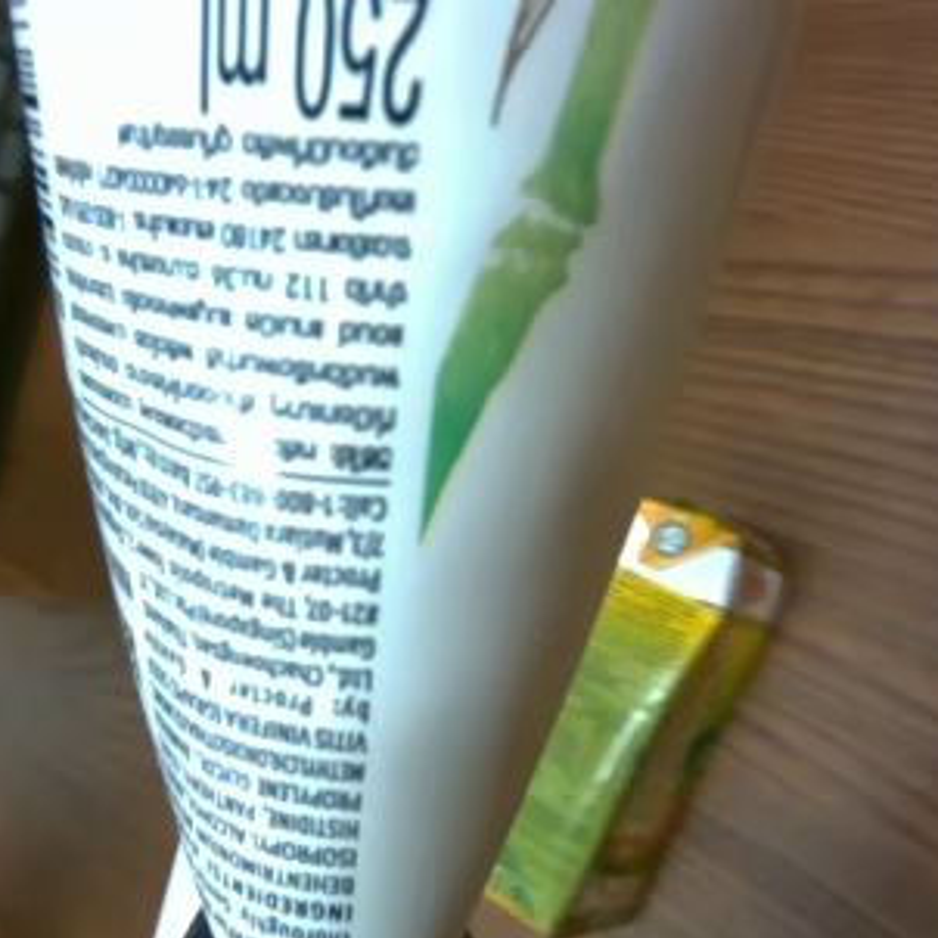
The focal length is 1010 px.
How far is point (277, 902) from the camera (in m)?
0.061
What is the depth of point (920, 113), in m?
0.325
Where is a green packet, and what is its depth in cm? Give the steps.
Location: (697, 585)
Edge pixels: (556, 937), (724, 523)
Apparent size = √((724 - 556)² + (937 - 523)²) = 447 px
True size ≈ 13.2 cm
Distance = focal length × true size / apparent size = 1010 × 13.2 / 447 = 29.8 cm
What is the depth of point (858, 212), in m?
0.332
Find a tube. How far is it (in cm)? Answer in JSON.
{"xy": [386, 197], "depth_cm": 4.5}
